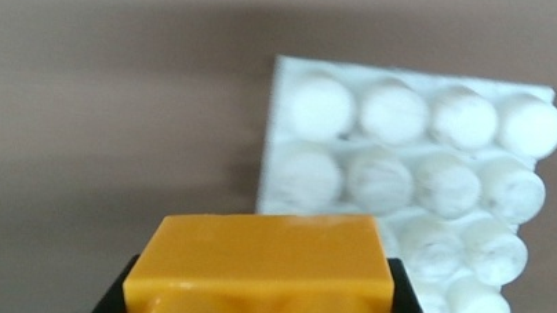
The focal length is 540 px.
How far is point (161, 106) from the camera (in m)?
0.23
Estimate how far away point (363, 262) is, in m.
0.13
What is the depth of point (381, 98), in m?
0.22
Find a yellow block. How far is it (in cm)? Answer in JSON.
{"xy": [251, 306], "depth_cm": 12.2}
